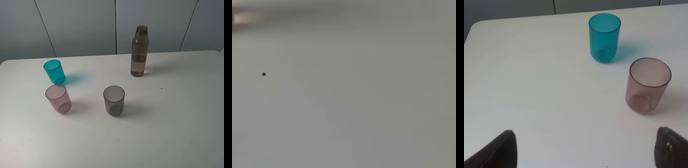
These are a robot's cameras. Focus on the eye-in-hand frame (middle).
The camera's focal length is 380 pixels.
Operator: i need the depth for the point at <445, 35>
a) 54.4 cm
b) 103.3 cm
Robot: a
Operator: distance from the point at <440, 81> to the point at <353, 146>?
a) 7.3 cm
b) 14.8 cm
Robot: b
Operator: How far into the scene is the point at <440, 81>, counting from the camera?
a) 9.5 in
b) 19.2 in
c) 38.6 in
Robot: b
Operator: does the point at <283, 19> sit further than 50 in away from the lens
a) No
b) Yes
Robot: a
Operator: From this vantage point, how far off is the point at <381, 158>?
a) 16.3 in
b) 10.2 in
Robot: a
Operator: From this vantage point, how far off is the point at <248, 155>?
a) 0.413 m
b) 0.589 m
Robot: a
